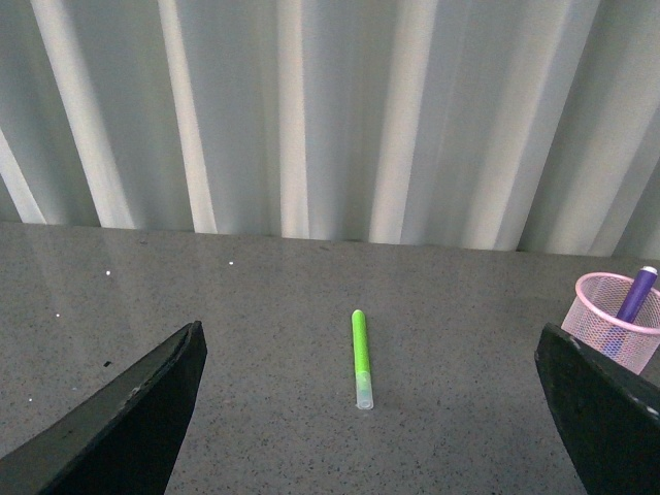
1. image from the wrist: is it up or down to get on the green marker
down
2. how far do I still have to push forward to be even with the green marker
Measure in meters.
about 0.231 metres
